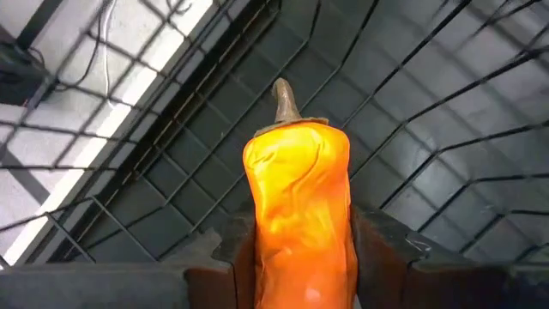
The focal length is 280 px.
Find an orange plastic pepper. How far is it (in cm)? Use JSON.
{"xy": [296, 157], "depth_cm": 8.0}
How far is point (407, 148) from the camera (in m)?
0.183
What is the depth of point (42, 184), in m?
0.225
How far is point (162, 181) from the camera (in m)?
0.209
